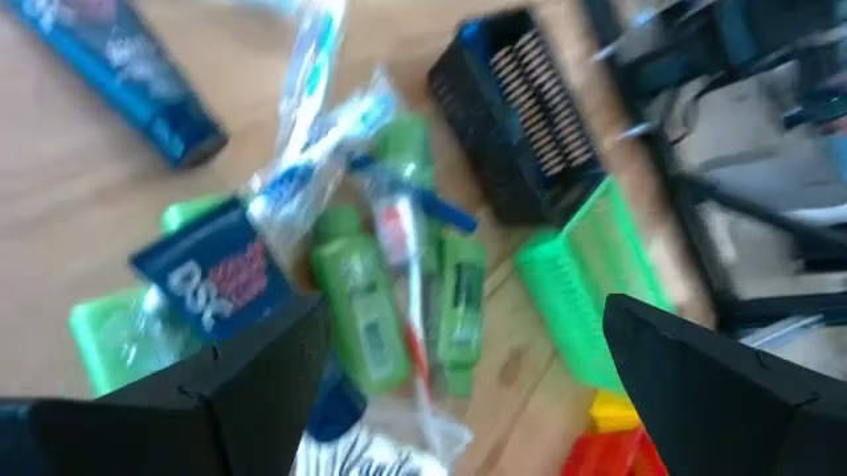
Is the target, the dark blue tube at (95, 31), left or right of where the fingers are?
left
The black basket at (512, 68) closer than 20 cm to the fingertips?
no
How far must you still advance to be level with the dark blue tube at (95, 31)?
around 9.1 cm
